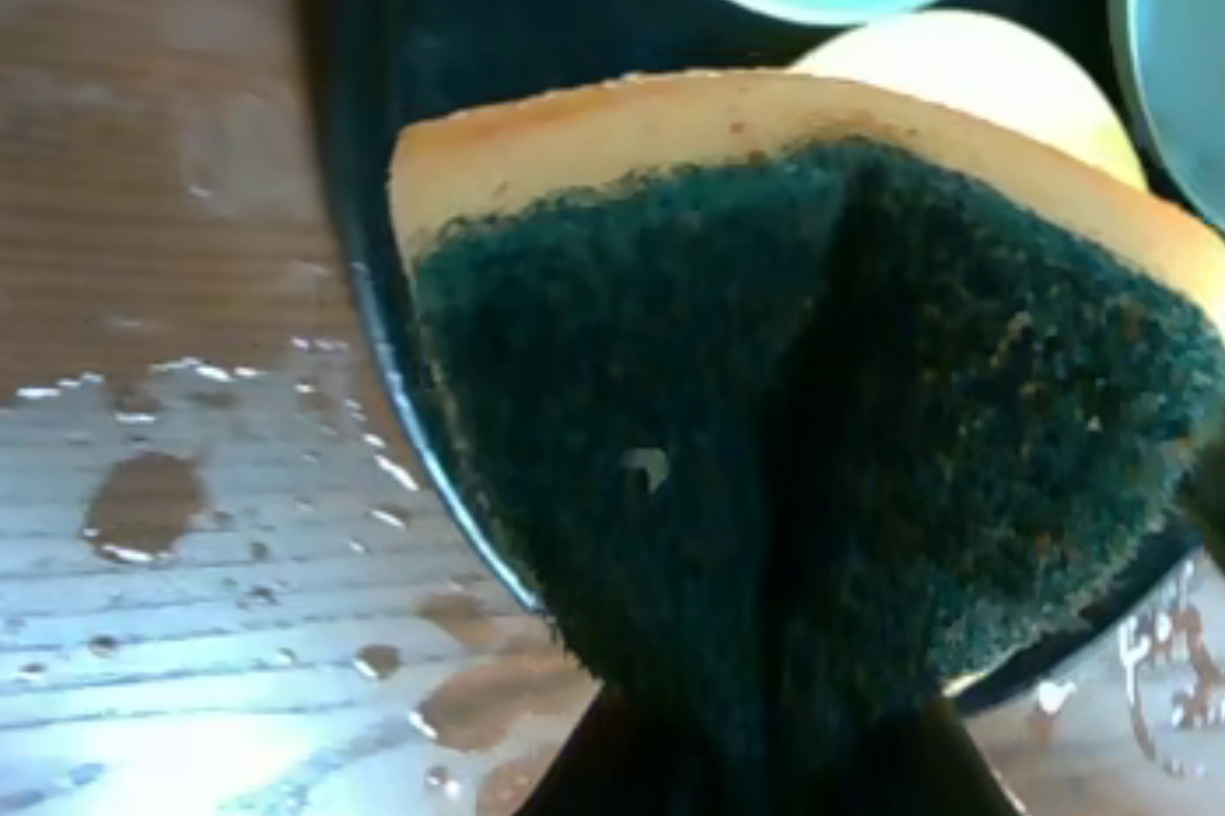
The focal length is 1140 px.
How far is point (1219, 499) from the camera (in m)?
0.269
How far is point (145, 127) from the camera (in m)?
0.205
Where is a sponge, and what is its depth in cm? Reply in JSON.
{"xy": [831, 341], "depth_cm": 7.0}
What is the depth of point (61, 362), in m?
0.202
